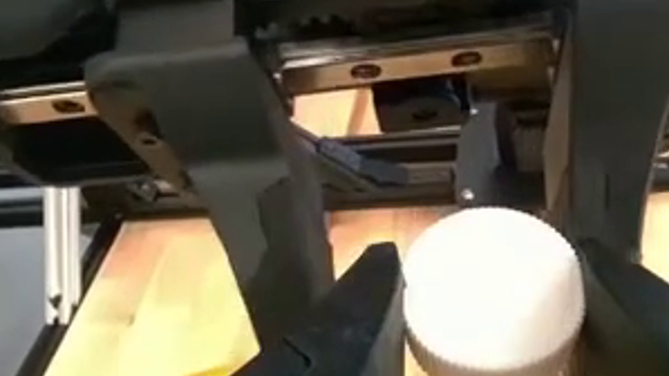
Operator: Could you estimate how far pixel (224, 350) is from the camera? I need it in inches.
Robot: 20.8in.
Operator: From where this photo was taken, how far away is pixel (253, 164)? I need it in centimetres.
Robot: 14.7cm.
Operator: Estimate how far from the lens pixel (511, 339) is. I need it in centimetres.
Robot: 8.9cm.
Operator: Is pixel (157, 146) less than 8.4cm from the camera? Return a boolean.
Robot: False
